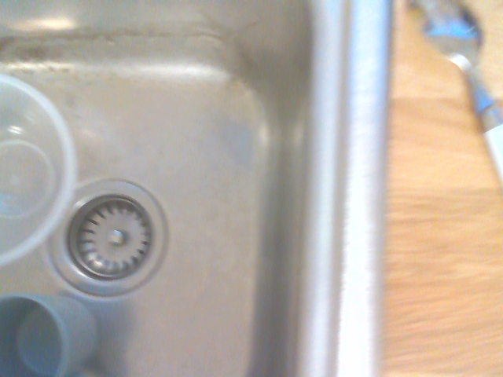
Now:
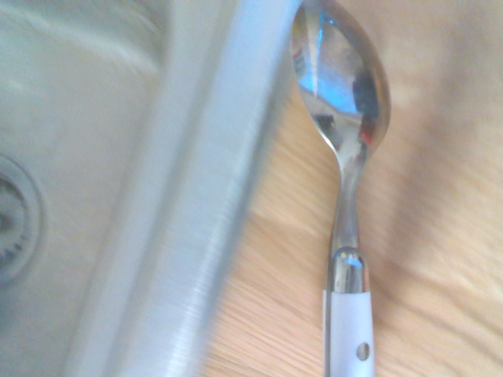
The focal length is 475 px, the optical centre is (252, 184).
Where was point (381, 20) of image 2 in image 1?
out of view
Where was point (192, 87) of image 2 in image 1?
[333, 32]
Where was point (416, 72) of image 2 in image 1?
out of view
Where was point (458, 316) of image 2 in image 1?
out of view
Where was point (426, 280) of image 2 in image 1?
out of view
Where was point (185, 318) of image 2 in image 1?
[375, 169]
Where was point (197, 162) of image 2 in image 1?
[351, 75]
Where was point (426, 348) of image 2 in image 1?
out of view
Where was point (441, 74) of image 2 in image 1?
out of view
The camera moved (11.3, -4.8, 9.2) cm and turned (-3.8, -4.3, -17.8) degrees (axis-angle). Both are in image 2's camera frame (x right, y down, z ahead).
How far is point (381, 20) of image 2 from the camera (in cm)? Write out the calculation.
In image 1: out of view, so can't triangulate
Depth ≈ 16.7 cm
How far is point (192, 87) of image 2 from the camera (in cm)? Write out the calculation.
In image 1: (333, 32)
Lens distortion: small
With the camera's turn undone = (333, 32) rotated by (3.8, 4.3, 17.8) degrees = (422, 33)
Disparity in x = 422 - 192 = 230 px
Pixels from centre = 422 - 252 = 170 px
Depth = (focal length × move right - pixels from centre × move ahead) / disparity = (475 × 11.3 - 170 × 9.2) / 230 = (5367.5 - 1564) / 230 = 3803.5 / 230 = 16.5 cm
